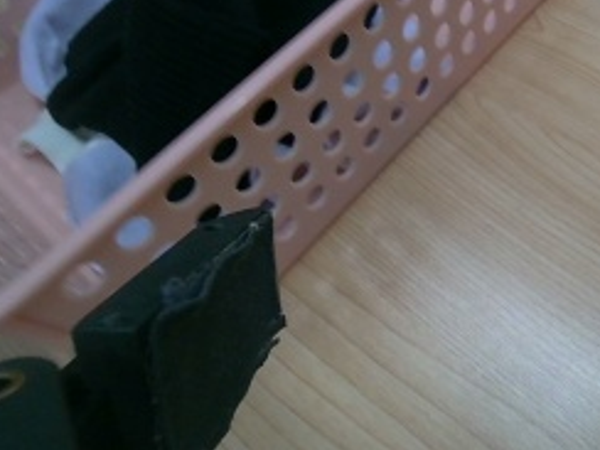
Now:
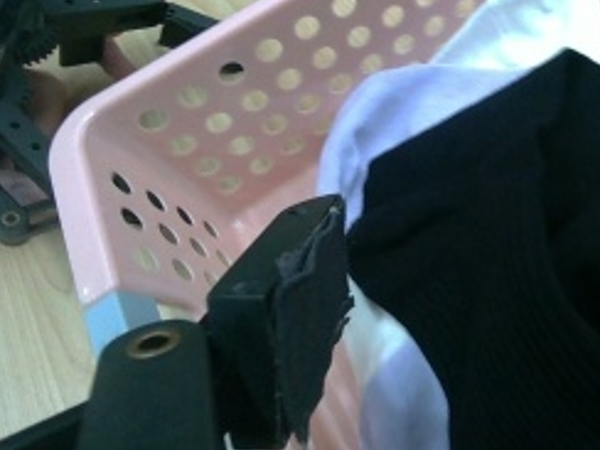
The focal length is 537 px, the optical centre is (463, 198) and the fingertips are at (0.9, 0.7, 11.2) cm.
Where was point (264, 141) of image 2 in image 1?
out of view
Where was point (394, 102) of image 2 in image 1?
out of view
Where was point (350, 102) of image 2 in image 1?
[41, 0]
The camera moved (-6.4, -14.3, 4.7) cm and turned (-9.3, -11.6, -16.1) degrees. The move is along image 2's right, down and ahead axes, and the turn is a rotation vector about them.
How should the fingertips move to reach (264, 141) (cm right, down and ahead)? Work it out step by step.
Match in image 1: out of view, so can't triangulate
Estimated depth ≈ 21.2 cm
Right of the camera = (x − centre x) × depth ÷ focal length = (264 − 463) × 21.2 ÷ 537 = -7.9 cm
Down from the camera = (y − centre y) × depth ÷ focal length = (141 − 198) × 21.2 ÷ 537 = -2.3 cm
Offset = (right, down, depth) − fingertips = (-7.9, -2.3, 21.2) − (0.9, 0.7, 11.2) = (-8.8, -3.0, 10.0) cm
Between the fingers? no
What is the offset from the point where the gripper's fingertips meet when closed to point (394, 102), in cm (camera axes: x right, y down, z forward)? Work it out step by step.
Match in image 1: out of view, so can't triangulate
Estimated depth ≈ 22.2 cm
Right of the camera = (x − centre x) × depth ÷ focal length = (394 − 463) × 22.2 ÷ 537 = -2.9 cm
Down from the camera = (y − centre y) × depth ÷ focal length = (102 − 198) × 22.2 ÷ 537 = -4.0 cm
Offset = (right, down, depth) − fingertips = (-2.9, -4.0, 22.2) − (0.9, 0.7, 11.2) = (-3.8, -4.7, 11.0) cm
Between the fingers? no
